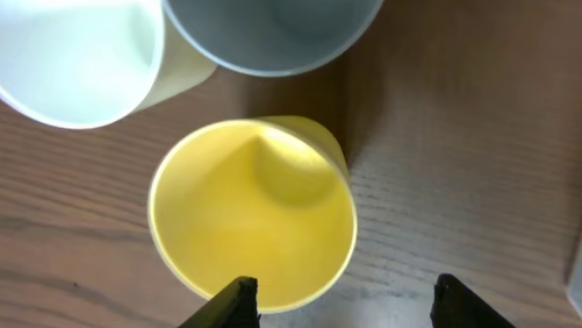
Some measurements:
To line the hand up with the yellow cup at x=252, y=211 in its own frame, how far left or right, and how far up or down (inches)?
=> Left by 1.7 inches, down by 1.5 inches.
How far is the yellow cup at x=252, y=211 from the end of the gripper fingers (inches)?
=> 4.4 inches.
